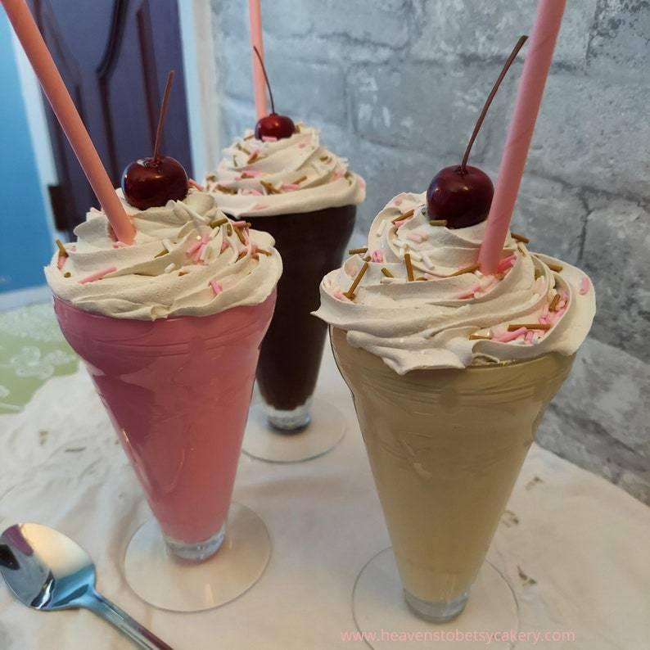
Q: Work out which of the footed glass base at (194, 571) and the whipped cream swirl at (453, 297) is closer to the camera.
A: The whipped cream swirl
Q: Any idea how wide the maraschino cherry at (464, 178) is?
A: Roughly 20 mm
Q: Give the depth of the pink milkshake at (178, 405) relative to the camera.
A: Roughly 380 mm
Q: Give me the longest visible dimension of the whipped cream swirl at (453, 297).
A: Roughly 94 mm
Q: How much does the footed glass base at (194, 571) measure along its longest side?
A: Roughly 64 mm
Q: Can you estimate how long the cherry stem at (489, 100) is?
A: Roughly 49 mm
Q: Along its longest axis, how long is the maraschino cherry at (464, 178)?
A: Roughly 72 mm
